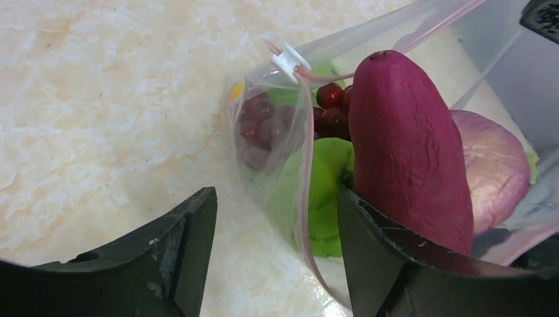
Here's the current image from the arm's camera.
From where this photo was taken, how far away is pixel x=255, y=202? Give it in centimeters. 37.5
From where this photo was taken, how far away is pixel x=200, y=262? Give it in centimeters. 11.9
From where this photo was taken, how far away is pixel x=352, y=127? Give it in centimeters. 12.8
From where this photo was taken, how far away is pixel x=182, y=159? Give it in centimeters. 36.6
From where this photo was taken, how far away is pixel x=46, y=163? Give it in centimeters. 32.6
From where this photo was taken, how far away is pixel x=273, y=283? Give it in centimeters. 35.8
